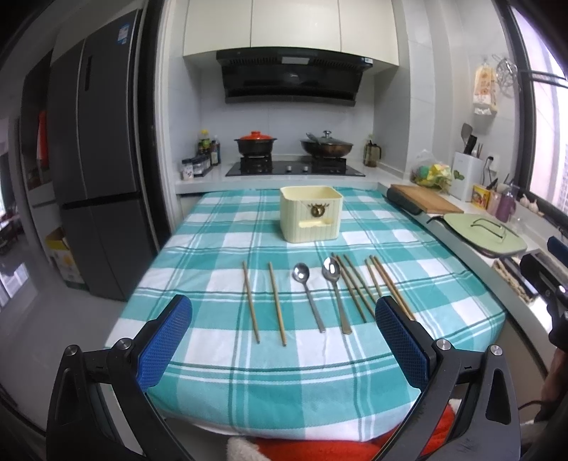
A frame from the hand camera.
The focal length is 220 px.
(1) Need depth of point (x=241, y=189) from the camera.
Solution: 99.7 centimetres
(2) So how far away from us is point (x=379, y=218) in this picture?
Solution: 75.1 centimetres
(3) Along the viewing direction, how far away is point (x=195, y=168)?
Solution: 105.0 centimetres
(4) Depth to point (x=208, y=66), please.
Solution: 107.1 centimetres
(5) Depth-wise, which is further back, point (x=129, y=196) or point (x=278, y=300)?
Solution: point (x=129, y=196)
